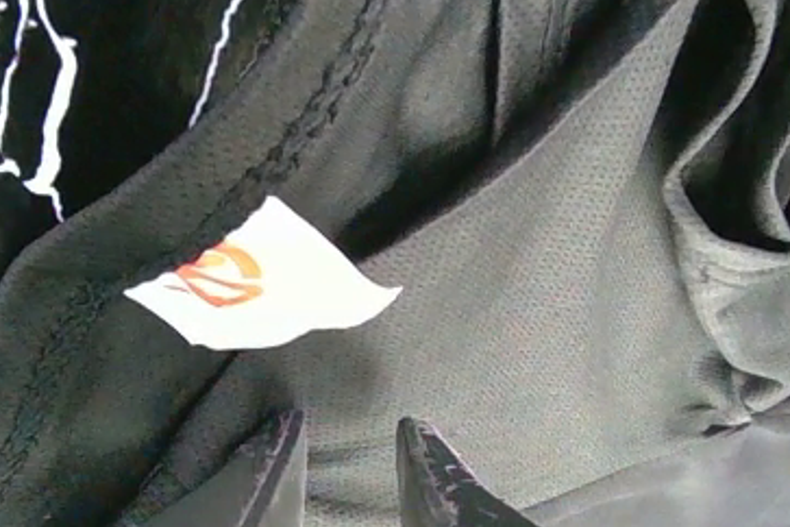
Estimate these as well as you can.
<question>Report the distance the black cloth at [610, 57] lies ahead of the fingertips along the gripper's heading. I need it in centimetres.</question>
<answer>2.6 cm</answer>
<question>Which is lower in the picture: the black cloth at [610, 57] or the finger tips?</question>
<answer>the finger tips</answer>
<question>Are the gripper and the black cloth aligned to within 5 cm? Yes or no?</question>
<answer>no</answer>
